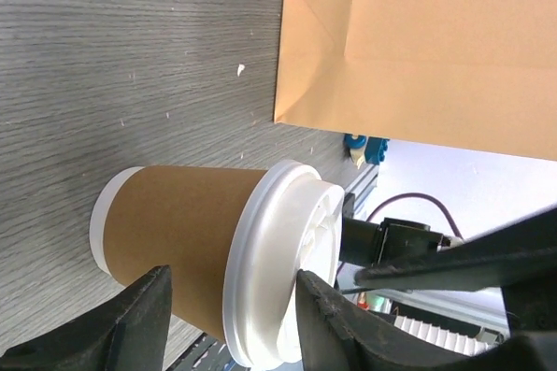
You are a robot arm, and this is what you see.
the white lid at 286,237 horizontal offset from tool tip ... right 2 cm
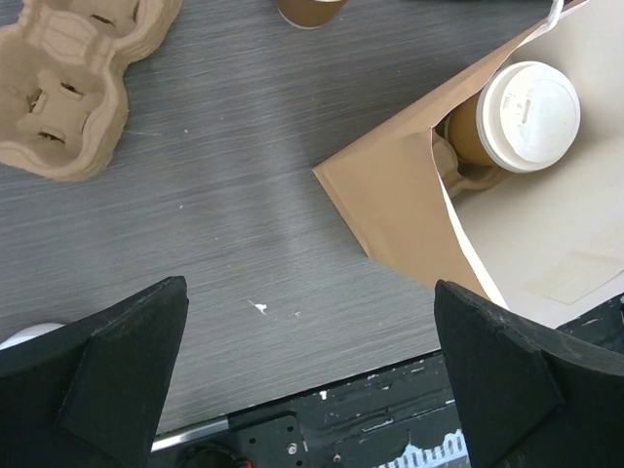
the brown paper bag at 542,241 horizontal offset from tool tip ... right 15 cm
